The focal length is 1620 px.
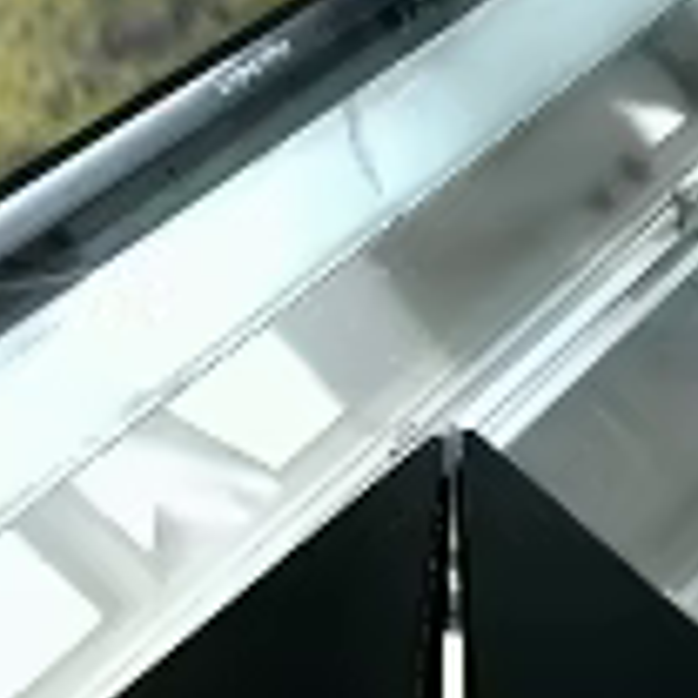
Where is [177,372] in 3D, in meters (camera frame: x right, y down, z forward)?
(-0.045, 0.006, 0.434)

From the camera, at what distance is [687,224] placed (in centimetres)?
52.4

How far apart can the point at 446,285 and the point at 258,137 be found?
7.7 cm

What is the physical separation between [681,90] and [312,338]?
0.574ft

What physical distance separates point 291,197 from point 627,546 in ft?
0.615

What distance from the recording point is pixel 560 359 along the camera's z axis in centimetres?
50.8

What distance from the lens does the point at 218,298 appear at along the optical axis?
0.441 metres

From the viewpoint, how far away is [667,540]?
56.7 centimetres

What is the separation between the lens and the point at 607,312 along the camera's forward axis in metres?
0.518

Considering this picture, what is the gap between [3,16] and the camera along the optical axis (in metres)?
0.414

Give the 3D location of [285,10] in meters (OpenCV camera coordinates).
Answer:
(-0.019, -0.099, 0.469)

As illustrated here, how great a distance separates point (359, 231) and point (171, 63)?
7.2 cm

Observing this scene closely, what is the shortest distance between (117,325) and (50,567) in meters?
0.064

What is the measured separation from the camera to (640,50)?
21.08 inches

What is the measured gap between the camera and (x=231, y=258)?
442mm

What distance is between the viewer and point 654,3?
0.529 metres

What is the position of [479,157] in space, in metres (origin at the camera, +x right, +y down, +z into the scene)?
(0.040, -0.059, 0.494)

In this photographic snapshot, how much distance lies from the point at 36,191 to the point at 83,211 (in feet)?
0.050
